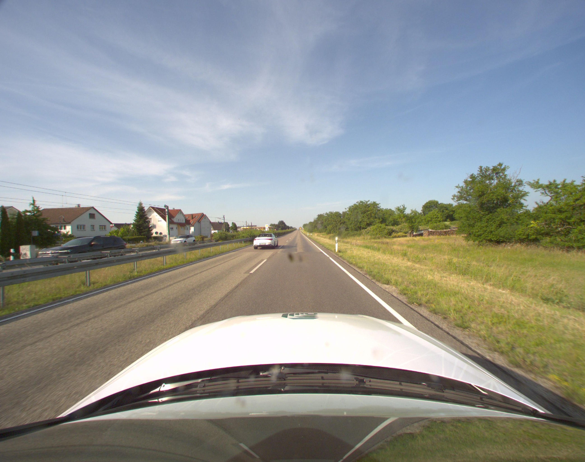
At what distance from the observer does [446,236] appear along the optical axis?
36.3 m

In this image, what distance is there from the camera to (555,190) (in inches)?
541

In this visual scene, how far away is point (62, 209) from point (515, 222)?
8197 cm

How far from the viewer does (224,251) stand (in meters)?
17.5

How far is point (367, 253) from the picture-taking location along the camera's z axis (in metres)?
14.8

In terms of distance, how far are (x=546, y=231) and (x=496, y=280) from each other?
37.7ft

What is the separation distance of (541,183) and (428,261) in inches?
384

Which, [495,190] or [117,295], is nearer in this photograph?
[117,295]

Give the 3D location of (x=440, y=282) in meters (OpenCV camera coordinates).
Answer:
(4.21, 1.51, 6.38)

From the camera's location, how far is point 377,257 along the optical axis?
12.7m

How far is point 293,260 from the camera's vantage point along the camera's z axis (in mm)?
11404

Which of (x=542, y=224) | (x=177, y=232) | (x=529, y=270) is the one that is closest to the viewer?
(x=529, y=270)

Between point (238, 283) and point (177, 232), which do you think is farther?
point (177, 232)

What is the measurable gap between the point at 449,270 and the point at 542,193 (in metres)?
11.0

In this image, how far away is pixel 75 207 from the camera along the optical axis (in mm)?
53614

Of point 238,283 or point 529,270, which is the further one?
point 529,270

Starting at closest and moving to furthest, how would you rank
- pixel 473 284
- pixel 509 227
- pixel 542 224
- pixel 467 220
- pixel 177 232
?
pixel 473 284
pixel 542 224
pixel 509 227
pixel 467 220
pixel 177 232

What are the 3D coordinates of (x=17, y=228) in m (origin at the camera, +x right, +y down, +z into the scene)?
(-36.12, -0.20, 28.34)

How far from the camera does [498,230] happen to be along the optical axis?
16821 mm

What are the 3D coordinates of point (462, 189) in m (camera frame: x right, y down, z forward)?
(15.05, -3.63, 19.83)

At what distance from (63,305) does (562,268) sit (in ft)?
60.7

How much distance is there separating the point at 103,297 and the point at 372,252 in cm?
1583

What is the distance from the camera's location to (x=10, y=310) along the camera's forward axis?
4660mm
